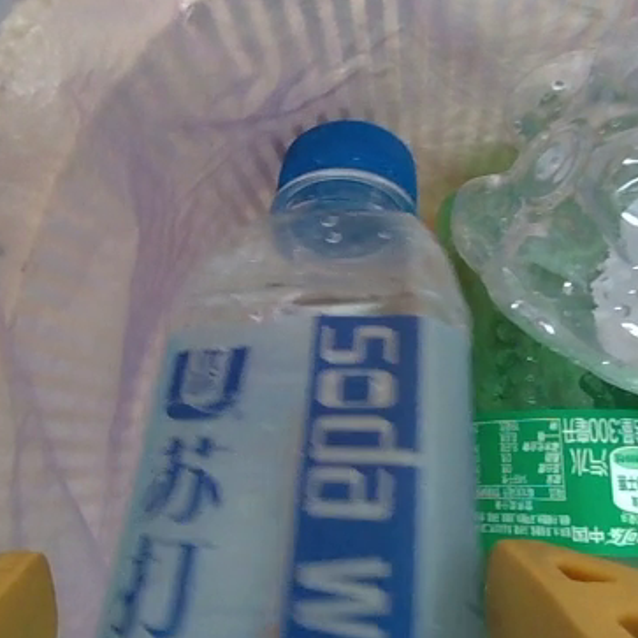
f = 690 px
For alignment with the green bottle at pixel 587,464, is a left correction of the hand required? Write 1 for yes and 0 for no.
0

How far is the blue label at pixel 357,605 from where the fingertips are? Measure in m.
The distance from the fingertips to the blue label at pixel 357,605 is 0.026 m.

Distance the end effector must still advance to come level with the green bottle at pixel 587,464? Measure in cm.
In the gripper's forward direction, the gap from the tips to the green bottle at pixel 587,464 measures 4.9 cm.

